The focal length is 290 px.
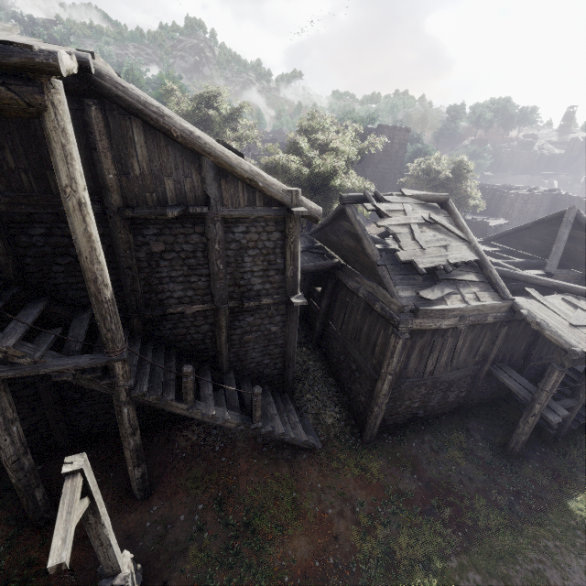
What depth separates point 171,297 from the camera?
28.8 feet

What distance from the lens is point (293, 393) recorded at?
12352mm

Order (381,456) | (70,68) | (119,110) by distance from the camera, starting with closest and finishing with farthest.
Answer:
(70,68), (119,110), (381,456)

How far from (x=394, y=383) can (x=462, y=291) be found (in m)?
4.21

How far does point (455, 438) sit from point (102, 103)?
15495 mm

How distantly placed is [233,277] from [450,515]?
1011 cm

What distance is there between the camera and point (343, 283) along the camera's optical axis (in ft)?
41.9

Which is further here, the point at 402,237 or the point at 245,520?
the point at 402,237

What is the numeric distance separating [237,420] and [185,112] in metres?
22.7

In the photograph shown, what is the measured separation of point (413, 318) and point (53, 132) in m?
9.91

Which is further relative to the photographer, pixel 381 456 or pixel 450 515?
pixel 381 456

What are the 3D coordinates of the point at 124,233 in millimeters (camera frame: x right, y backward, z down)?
(-4378, -7594, -1531)

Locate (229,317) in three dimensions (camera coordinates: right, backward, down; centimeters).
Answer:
(-209, -960, 80)

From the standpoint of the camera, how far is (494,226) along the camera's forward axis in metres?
29.5

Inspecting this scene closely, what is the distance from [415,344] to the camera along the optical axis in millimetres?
10211

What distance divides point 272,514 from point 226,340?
5.35m

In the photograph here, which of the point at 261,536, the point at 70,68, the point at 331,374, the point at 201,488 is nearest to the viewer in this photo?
the point at 70,68

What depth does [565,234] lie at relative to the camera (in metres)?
15.5

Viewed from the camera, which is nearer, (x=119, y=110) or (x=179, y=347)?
(x=119, y=110)

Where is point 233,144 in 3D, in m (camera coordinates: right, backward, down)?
(-4.14, -20.25, -10.28)

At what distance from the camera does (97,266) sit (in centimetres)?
579

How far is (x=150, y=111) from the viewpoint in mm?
6684

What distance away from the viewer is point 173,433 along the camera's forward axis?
10.4 meters
